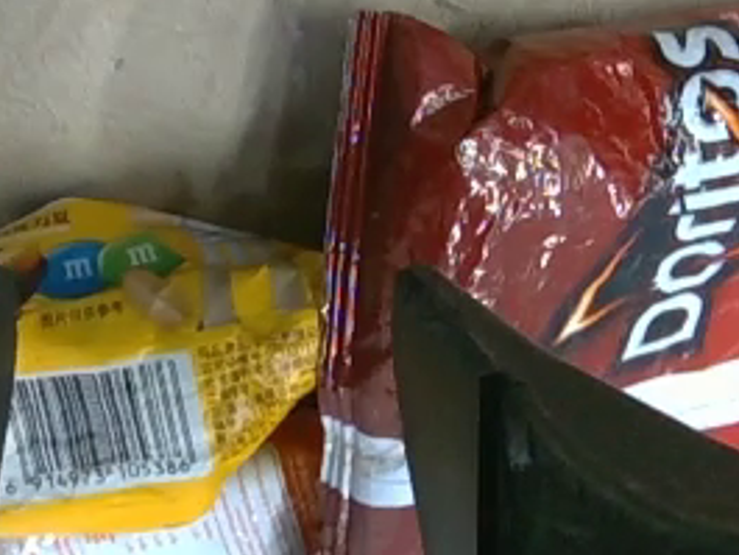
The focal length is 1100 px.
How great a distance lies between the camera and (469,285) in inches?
6.47

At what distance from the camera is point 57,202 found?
0.179m

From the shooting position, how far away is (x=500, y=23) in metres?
0.174

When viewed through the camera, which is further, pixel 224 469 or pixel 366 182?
pixel 224 469

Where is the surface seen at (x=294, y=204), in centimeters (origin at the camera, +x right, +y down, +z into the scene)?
(-1.4, -1.3, 19.3)

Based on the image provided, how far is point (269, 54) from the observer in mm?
171

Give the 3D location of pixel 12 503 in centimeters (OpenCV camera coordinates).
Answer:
(-5.8, 3.7, 17.6)

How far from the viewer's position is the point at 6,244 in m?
0.173

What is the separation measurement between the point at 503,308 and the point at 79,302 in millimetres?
65

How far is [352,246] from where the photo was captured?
0.535 ft

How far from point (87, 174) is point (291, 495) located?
68 mm

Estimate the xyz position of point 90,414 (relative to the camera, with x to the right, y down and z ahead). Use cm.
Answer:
(-4.3, 2.1, 16.9)

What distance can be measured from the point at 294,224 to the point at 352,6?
4.4 cm

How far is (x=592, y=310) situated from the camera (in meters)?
0.178

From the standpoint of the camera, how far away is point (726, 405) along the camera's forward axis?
200mm

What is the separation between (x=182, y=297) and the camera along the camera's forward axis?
0.168m

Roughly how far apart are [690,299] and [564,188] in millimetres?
36

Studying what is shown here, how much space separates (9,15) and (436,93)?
0.216 feet

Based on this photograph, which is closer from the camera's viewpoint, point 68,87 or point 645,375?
point 68,87

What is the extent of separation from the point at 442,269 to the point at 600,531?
0.089m
